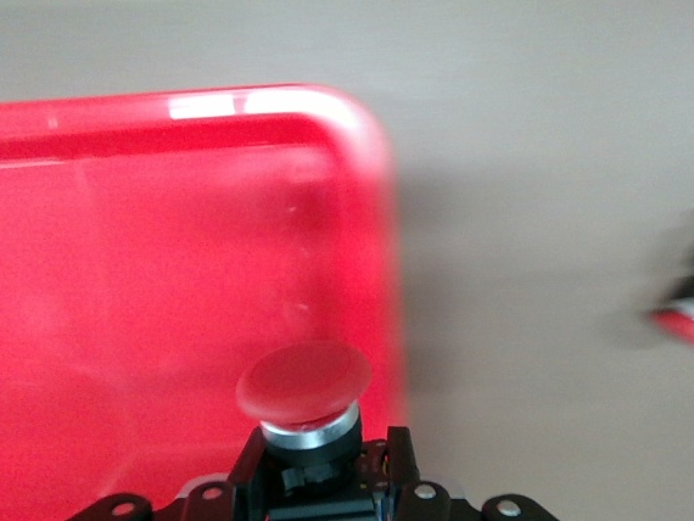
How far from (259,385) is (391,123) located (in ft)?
0.492

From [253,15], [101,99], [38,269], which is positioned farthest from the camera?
[38,269]

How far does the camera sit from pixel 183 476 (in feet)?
0.893

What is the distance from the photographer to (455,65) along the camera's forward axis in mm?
229

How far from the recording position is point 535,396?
0.271 meters

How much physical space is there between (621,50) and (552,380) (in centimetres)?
17.8

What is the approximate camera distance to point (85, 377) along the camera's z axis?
0.257m

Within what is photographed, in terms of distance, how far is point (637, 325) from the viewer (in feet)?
0.864

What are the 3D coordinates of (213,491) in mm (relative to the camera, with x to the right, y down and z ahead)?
(-33, 57, 115)

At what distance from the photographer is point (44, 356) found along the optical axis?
254 millimetres

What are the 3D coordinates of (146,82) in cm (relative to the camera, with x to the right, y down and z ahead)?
(-9.4, -8.4, 22.6)

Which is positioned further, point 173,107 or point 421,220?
point 421,220

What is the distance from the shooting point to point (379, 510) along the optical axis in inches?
5.24

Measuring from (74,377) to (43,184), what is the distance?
0.340ft

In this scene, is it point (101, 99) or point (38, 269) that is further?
point (38, 269)

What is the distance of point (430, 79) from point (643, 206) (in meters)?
0.133

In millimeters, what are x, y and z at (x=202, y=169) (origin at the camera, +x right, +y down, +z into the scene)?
(-71, -44, 235)

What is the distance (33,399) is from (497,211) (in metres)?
0.271

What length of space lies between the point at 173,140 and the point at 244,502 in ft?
0.551

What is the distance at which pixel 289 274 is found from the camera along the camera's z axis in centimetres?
24.9

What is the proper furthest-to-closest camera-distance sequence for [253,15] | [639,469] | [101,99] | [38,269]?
[639,469]
[38,269]
[253,15]
[101,99]

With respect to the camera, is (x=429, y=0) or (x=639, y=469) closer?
(x=429, y=0)

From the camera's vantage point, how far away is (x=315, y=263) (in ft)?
0.812
